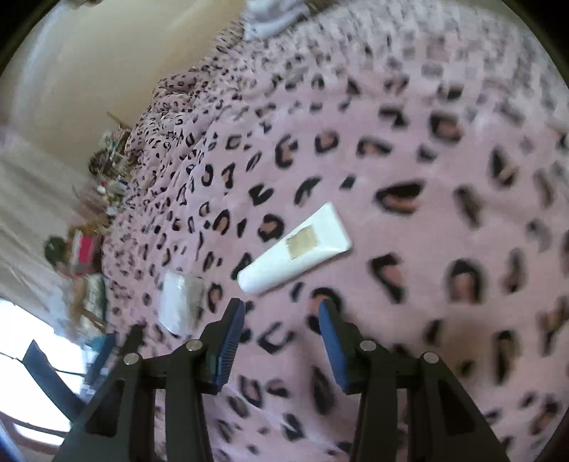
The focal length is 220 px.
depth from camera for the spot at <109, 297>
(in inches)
~19.4 in.
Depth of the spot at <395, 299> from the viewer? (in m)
~0.128 m.
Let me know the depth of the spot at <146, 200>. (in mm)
~595 mm.
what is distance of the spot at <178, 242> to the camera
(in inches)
~13.9 in.
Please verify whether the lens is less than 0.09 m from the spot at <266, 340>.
No.
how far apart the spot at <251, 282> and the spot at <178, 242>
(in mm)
~223 mm.
